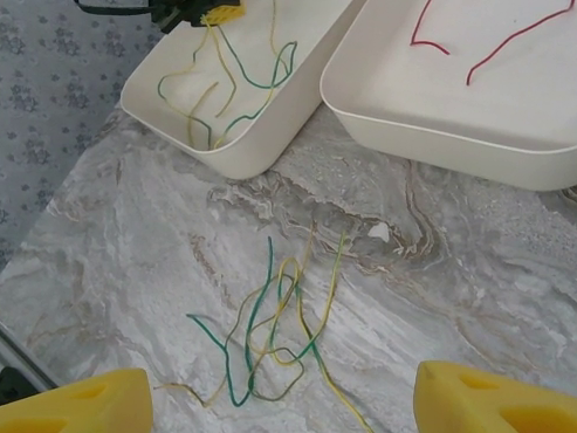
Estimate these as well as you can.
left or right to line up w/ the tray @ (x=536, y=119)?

right

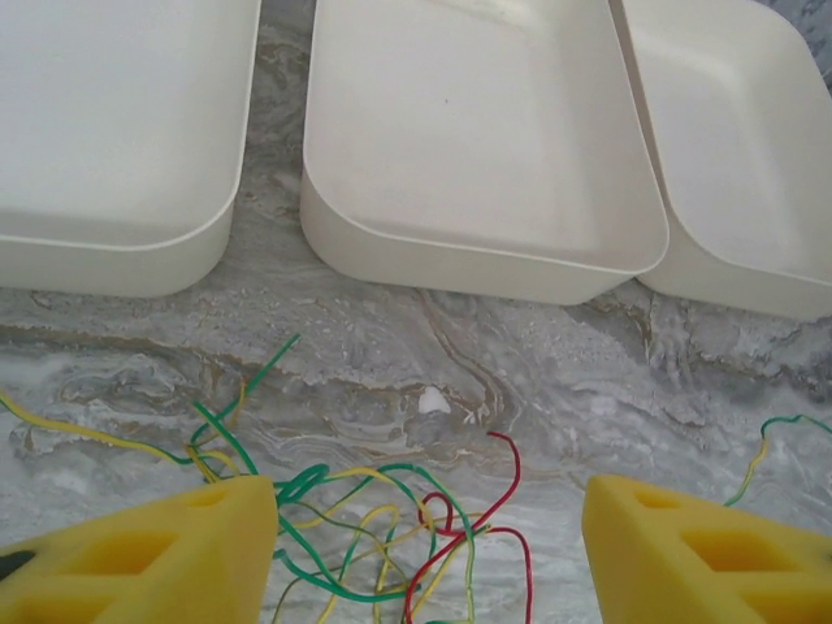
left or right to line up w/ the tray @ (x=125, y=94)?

left

